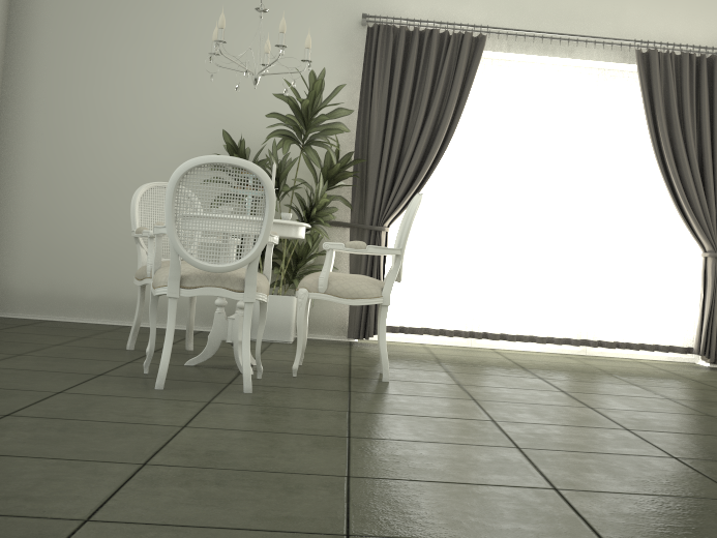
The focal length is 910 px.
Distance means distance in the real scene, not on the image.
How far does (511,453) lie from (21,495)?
64.4 inches

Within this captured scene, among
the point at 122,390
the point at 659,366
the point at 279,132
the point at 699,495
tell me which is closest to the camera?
the point at 699,495

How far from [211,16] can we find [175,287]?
4.00m

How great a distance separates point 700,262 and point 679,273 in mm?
210

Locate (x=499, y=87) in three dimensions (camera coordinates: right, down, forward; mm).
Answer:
(1167, -1507, 7472)

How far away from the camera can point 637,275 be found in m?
7.52

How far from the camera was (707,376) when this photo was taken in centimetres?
669

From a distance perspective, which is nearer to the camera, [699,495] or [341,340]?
[699,495]

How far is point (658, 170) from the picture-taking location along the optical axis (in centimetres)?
754

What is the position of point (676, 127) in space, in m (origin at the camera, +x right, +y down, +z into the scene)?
(2.60, -1.16, 7.30)

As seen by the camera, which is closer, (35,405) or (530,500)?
(530,500)

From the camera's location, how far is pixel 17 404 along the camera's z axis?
355 centimetres

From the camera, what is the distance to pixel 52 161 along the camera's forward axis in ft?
24.7

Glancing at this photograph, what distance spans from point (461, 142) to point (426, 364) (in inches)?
88.3

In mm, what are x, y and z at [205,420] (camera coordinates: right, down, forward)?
(-566, 561, 3462)

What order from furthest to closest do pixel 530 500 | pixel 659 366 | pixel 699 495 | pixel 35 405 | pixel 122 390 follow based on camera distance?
pixel 659 366
pixel 122 390
pixel 35 405
pixel 699 495
pixel 530 500

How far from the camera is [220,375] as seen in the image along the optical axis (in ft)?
15.8

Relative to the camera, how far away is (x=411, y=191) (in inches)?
285

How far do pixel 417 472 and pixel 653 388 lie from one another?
323 cm

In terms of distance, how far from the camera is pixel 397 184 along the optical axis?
723 cm

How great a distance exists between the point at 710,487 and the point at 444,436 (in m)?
1.00

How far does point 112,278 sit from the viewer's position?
297 inches
